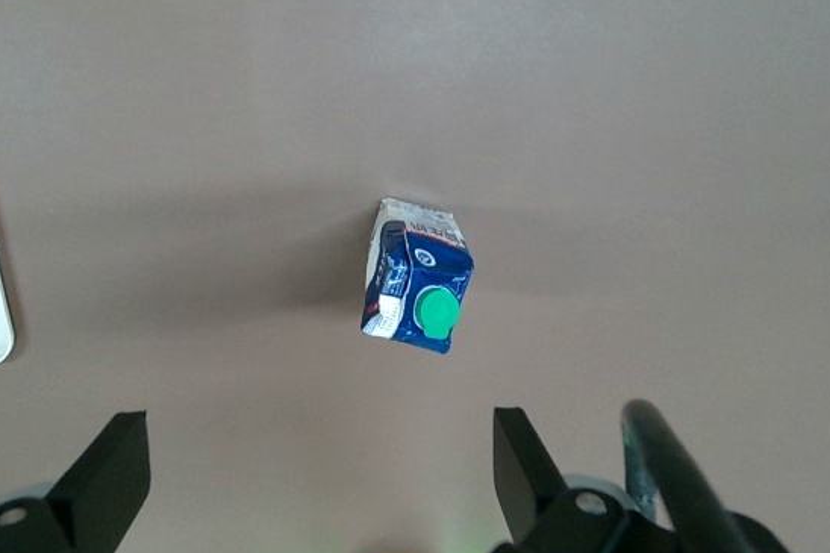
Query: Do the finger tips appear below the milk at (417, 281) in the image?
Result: Yes.
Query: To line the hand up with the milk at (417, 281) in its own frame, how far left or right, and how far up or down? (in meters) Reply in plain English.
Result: The sideways and vertical offset from the gripper's axis to the milk at (417, 281) is 0.054 m to the right and 0.024 m down.
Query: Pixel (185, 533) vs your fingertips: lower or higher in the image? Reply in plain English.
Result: Pixel (185, 533) is lower in the image.
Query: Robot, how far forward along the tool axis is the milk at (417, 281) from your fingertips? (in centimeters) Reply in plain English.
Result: The approach depth from the fingertips to the milk at (417, 281) is about 25.3 cm.
